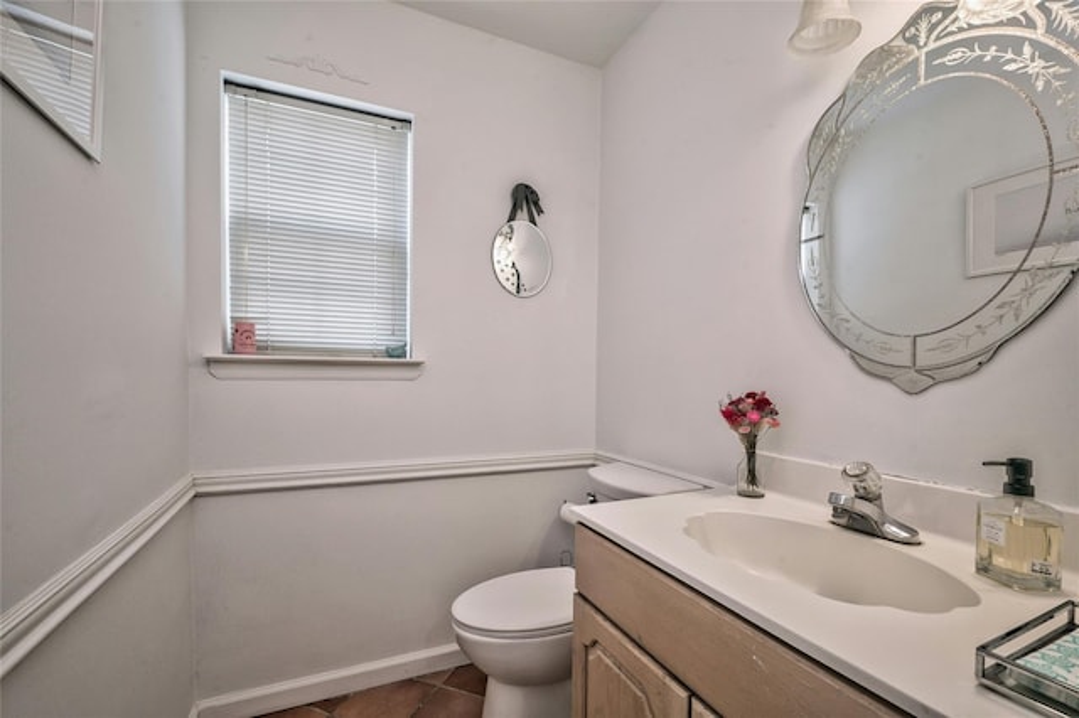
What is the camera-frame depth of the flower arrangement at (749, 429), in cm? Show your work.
Opposite edges: (740, 394), (763, 495)
Real span across the view: about 27.9 cm
Span in pixels = sqrt((763 - 740)^2 + (495 - 394)^2) = 104 px
Focal length: about 450 px
Depth = focal length * real span / span in pixels = 450 * 27.9 / 104 = 120.7 cm
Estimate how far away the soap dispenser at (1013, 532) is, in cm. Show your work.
Opposite edges: (1018, 457), (1018, 589)
Real span across the view: about 20.4 cm
Span in pixels = 589 - 457 = 132 px
Depth = focal length * real span / span in pixels = 450 * 20.4 / 132 = 69.5 cm
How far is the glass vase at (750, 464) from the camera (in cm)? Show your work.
Opposite edges: (744, 433), (750, 498)
Real span across the view: about 17.6 cm
Span in pixels = sqrt((750 - 744)^2 + (498 - 433)^2) = 65 px
Depth = focal length * real span / span in pixels = 450 * 17.6 / 65 = 121.8 cm
